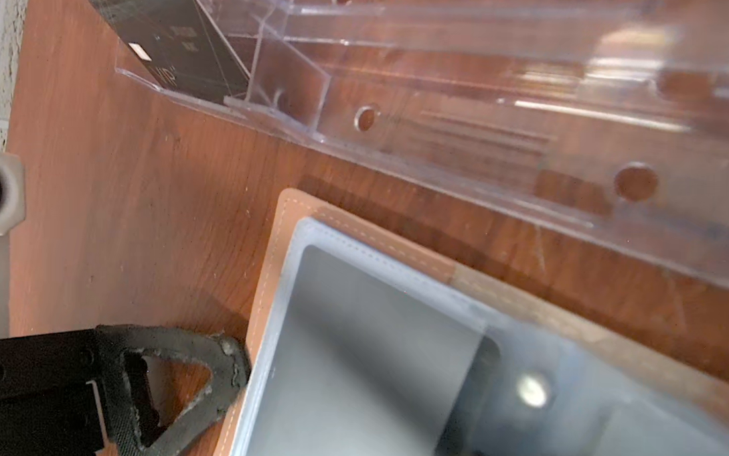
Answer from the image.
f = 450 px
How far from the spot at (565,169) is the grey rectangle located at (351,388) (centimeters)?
Roughly 6.8cm.
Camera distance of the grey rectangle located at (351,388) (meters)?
Approximately 0.122m.
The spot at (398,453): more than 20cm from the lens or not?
no
